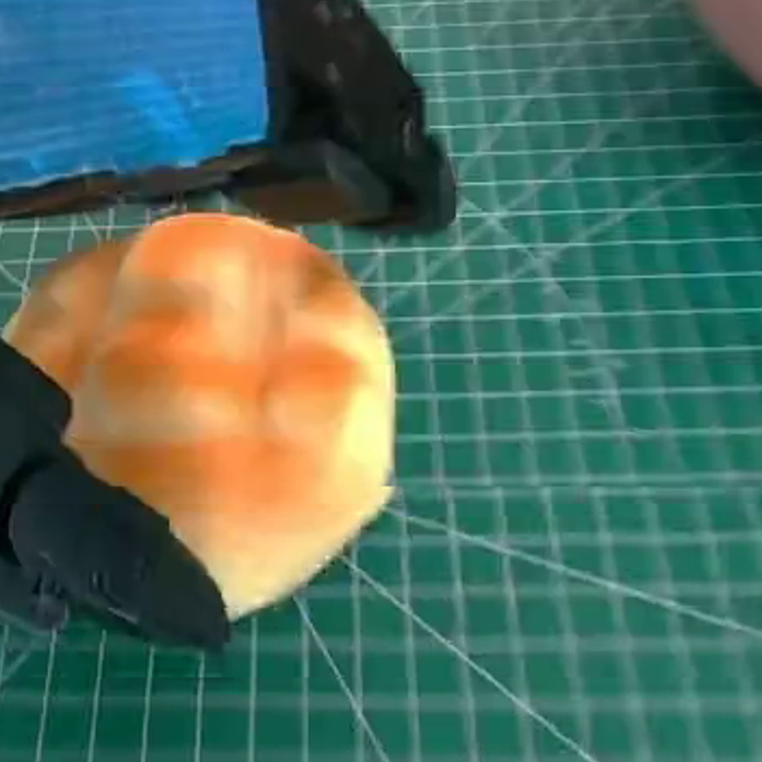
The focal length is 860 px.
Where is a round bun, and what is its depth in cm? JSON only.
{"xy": [211, 402], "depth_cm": 13.4}
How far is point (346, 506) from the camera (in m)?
0.138
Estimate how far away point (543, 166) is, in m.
0.211
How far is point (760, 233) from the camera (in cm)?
19.6
